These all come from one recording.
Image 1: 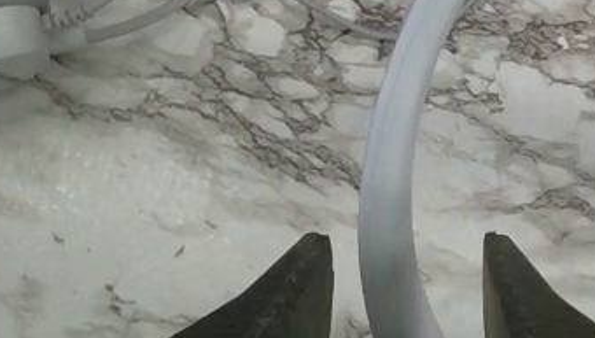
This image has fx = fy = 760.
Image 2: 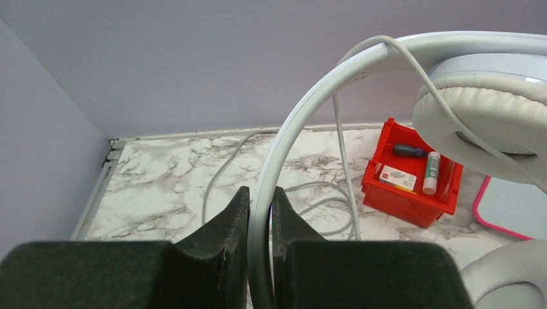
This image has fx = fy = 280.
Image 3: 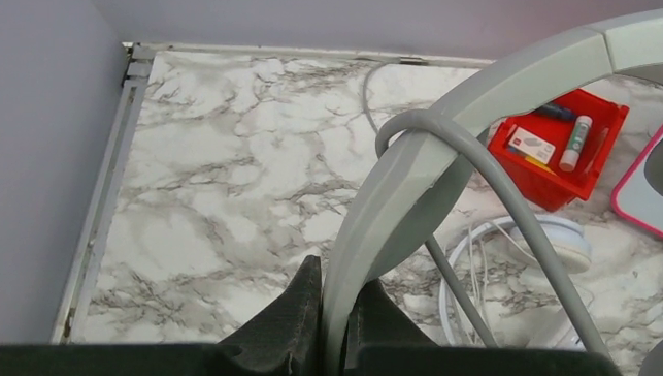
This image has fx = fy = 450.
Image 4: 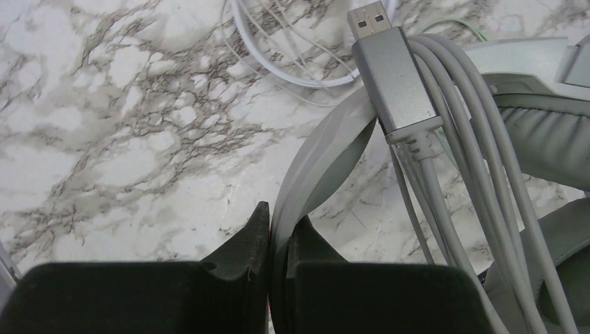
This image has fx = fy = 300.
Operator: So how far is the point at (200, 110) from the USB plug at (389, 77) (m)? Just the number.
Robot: 0.315
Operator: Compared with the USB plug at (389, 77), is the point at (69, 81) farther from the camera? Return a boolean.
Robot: true
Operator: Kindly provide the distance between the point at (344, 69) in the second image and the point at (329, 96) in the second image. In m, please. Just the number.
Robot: 0.013
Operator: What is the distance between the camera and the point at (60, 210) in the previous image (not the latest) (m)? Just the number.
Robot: 0.564
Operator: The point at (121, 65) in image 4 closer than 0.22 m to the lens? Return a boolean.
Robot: false
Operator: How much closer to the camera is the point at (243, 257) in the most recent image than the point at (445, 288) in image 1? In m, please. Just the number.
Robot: 0.324
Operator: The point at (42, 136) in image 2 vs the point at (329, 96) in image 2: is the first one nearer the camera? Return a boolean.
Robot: false
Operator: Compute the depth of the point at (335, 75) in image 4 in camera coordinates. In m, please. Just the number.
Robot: 0.360
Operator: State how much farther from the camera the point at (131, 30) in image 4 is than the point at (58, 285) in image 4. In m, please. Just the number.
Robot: 0.337
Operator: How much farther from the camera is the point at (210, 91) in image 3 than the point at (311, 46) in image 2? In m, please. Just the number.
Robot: 0.193
